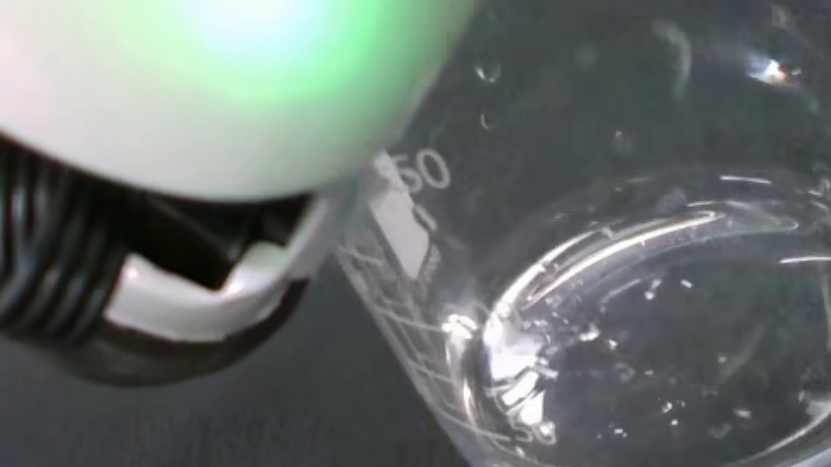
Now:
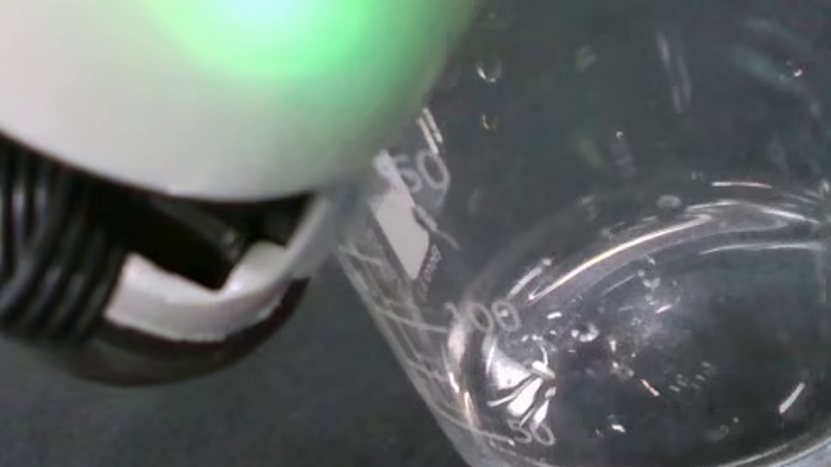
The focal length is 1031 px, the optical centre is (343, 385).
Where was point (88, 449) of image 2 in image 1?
[160, 433]
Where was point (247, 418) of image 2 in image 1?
[296, 410]
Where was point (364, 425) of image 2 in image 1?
[395, 418]
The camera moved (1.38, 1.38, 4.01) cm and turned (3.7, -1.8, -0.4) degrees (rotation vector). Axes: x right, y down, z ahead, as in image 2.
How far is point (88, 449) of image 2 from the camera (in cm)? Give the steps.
Same point in image 1: (160, 433)
Lens distortion: small
Without the rotation = (160, 433) rotated by (-3.7, 1.8, 0.4) degrees = (192, 498)
Parallax in x = 192 - 88 = 104 px
Pixels from centre = 192 - 343 = -151 px
Depth = (focal length * move right - pixels from centre * move ahead) / parallax = (1031 * 1.38 - (-151) * 4.01) / 104 = (1422.78 - (-605.51)) / 104 = 2028.29 / 104 = 19.5 cm
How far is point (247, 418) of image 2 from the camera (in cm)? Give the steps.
Same point in image 1: (296, 410)
Lens distortion: small
Without the rotation = (296, 410) rotated by (-3.7, 1.8, 0.4) degrees = (328, 477)
Parallax in x = 328 - 247 = 81 px
Pixels from centre = 328 - 343 = -15 px
Depth = (focal length * move right - pixels from centre * move ahead) / parallax = (1031 * 1.38 - (-15) * 4.01) / 81 = (1422.78 - (-60.15)) / 81 = 1482.93 / 81 = 18.3 cm
